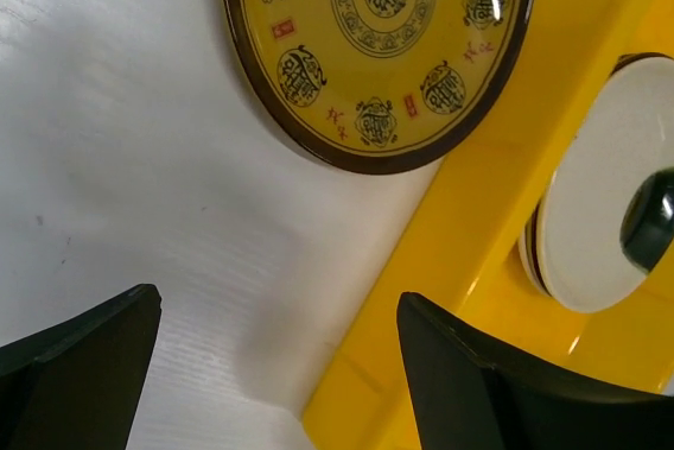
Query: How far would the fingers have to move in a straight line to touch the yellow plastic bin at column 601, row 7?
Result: Roughly 181 mm.
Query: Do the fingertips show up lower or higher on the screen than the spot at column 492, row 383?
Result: The fingertips are higher in the picture.
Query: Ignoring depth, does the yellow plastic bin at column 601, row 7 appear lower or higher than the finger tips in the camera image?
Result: In the camera image, the yellow plastic bin at column 601, row 7 appears higher than the finger tips.
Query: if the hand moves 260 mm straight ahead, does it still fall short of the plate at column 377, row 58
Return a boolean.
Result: false
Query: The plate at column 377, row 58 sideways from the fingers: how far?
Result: Close to 41 mm to the right.
